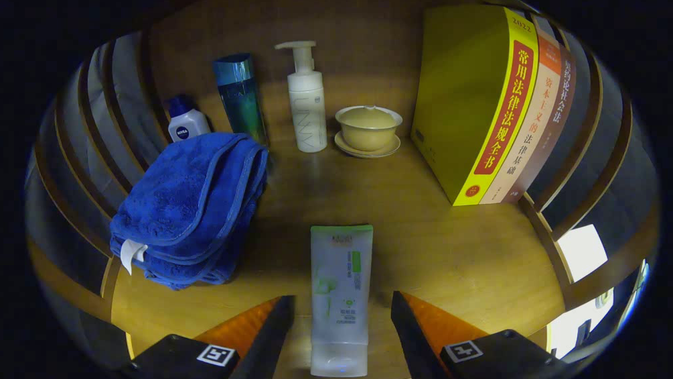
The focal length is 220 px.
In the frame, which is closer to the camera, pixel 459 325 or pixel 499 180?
pixel 459 325

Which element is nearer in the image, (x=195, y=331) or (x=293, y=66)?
(x=195, y=331)

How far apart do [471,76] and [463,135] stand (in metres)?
0.080

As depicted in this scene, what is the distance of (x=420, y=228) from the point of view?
0.223m

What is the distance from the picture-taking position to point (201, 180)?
0.175 m

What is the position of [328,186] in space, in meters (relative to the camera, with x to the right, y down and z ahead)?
(-0.010, -0.004, 0.281)

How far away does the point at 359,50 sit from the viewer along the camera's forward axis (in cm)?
26.3

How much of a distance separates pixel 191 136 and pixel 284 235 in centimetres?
25.4

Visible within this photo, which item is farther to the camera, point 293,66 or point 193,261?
point 293,66

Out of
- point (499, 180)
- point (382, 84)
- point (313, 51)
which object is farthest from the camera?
point (382, 84)

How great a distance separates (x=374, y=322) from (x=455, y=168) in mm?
213

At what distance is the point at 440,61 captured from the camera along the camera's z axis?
0.216 meters

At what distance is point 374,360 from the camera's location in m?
0.119

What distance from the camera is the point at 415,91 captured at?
31.5 cm

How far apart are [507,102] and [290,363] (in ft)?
1.054

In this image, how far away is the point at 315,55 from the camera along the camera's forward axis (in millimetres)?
265

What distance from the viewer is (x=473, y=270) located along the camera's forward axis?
0.577 ft

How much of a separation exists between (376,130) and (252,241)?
0.218 m

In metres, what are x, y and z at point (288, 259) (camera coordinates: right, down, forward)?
(-0.047, 0.077, 0.198)

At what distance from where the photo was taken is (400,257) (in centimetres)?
19.5

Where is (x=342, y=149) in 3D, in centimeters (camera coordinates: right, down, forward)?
(0.9, -6.8, 31.9)

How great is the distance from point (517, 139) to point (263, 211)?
305 mm

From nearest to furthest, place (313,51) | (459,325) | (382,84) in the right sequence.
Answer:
(459,325)
(313,51)
(382,84)
